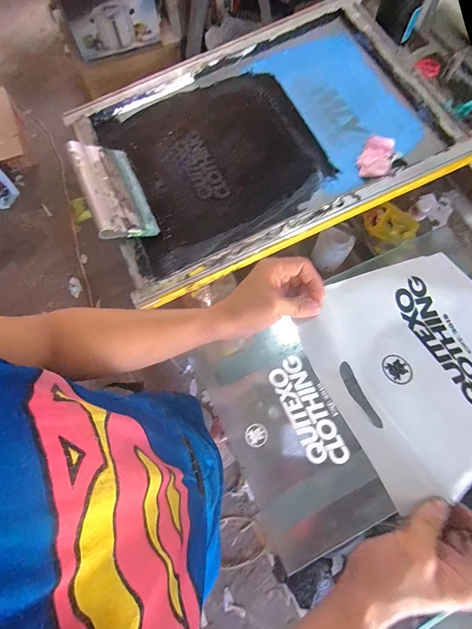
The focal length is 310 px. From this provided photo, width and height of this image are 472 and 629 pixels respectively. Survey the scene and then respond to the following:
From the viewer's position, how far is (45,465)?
200 millimetres

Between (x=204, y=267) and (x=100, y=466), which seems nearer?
(x=100, y=466)

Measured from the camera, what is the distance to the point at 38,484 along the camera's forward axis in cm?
18.9

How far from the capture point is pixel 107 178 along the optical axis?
25.60 inches

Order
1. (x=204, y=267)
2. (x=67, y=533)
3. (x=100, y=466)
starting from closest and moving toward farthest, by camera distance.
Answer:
(x=67, y=533) < (x=100, y=466) < (x=204, y=267)

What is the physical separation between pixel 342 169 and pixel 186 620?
2.426ft

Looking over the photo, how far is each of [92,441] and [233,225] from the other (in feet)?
1.681

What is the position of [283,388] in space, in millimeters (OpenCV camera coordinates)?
(86, 135, 567)

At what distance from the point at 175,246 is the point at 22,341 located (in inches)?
15.02

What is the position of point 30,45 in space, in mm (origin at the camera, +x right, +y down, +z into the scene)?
(-1318, -1723, 2067)

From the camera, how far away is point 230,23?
1586 millimetres

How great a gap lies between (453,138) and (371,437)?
654 millimetres

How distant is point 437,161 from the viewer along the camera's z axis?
616 mm

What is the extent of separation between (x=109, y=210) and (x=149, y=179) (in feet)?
0.476

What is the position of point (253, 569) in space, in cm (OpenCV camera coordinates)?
(6.9, 97.9, 118.2)

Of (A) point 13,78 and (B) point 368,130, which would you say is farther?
(A) point 13,78

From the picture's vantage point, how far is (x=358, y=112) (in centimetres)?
68.8

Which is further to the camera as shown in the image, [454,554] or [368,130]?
[368,130]

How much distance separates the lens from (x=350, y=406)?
12.86 inches

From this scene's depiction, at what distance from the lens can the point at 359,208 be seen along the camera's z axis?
618mm

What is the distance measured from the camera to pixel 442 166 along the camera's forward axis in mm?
621

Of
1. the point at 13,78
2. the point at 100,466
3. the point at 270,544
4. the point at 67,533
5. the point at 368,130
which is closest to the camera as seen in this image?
the point at 67,533

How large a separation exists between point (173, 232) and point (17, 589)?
59.1 centimetres
